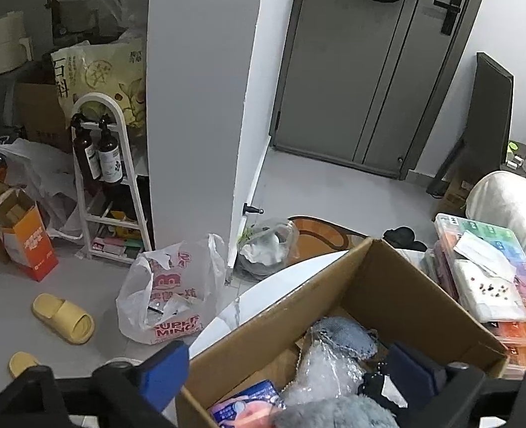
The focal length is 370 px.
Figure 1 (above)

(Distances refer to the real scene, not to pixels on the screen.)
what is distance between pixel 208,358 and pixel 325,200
about 1.54 m
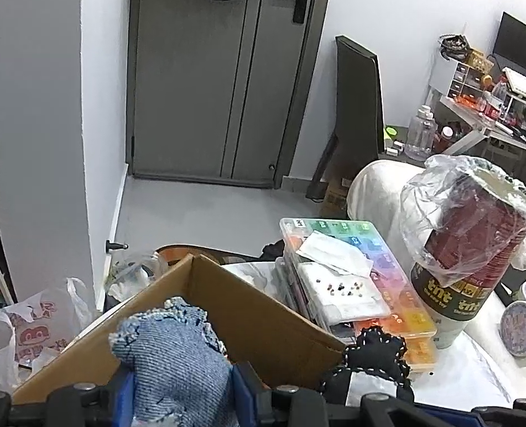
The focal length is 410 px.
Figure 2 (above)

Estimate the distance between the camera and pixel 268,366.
about 0.34 m
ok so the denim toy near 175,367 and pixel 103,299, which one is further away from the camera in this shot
pixel 103,299
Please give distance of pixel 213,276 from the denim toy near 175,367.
about 0.20 m
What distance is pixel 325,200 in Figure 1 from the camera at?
about 1.70 m
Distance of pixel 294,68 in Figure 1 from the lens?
about 1.70 m
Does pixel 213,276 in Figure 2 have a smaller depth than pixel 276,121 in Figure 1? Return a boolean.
true
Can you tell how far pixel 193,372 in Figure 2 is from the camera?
about 0.13 m
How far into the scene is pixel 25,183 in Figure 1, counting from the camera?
about 1.14 m
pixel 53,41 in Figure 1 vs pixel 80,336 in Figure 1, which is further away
pixel 53,41 in Figure 1
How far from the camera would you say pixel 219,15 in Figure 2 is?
about 1.58 m
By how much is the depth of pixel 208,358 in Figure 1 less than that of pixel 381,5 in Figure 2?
1.42 m
